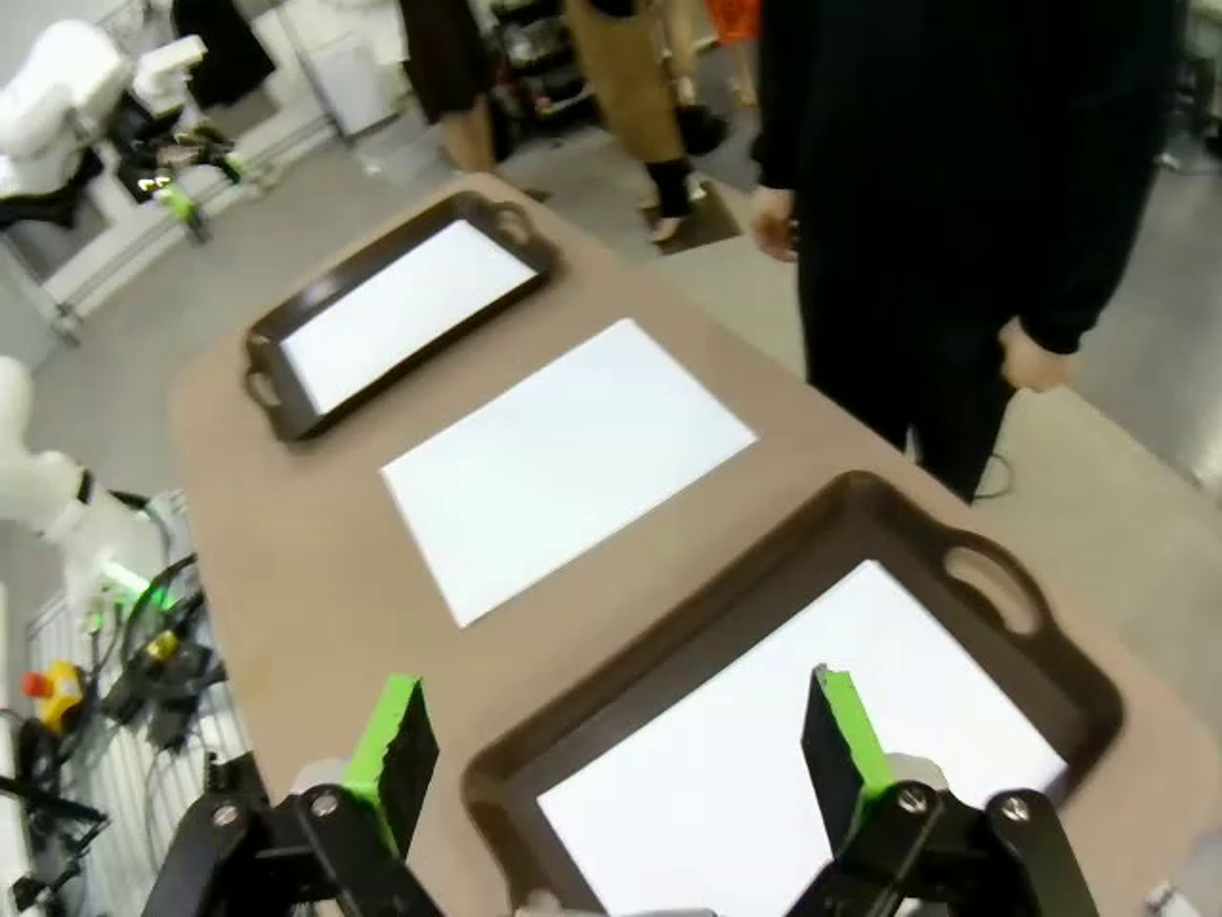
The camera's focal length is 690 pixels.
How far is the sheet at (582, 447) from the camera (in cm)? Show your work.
Real size: about 29.7 cm
Edge pixels: (421, 549), (694, 378)
Apparent size = sqrt((694 - 421)^2 + (549 - 378)^2) = 322 px
Distance = focal length * real size / apparent size = 690 * 29.7 / 322 = 63.6 cm
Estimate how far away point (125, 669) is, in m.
0.723
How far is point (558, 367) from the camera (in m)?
0.691
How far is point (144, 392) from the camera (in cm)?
270.1
